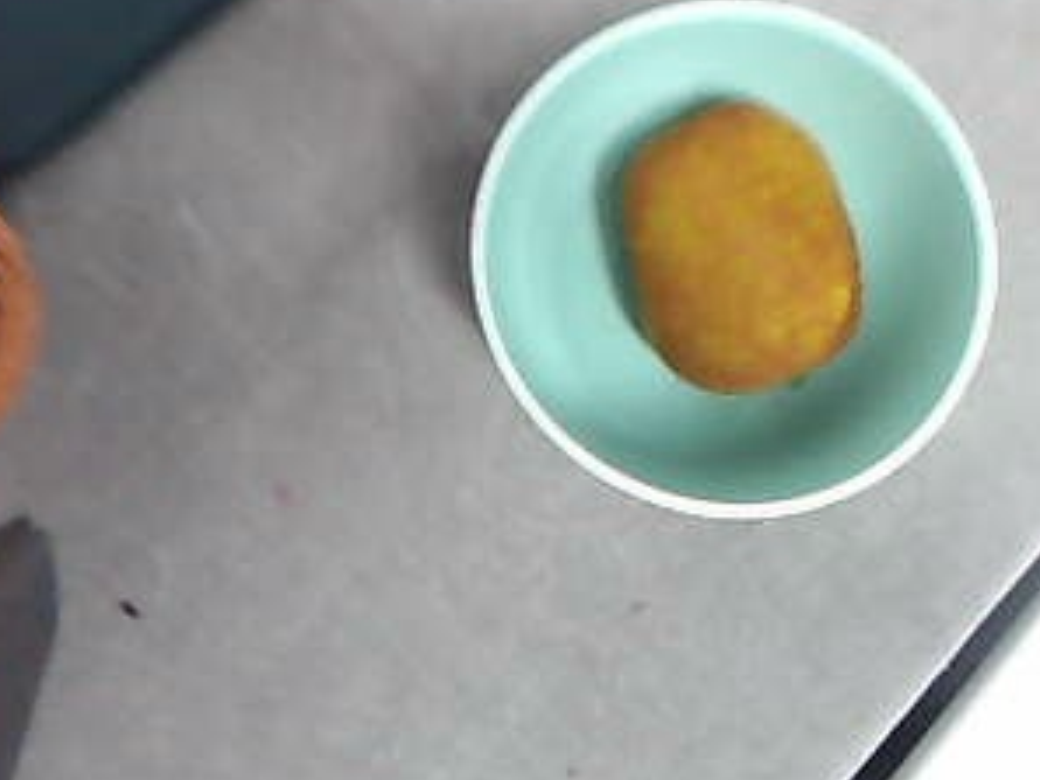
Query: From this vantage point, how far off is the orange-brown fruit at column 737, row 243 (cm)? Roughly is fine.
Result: 37 cm.
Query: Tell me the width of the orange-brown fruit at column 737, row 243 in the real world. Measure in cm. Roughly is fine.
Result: Something like 5 cm.
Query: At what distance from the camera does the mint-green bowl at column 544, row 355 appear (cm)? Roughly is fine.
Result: Maybe 39 cm.
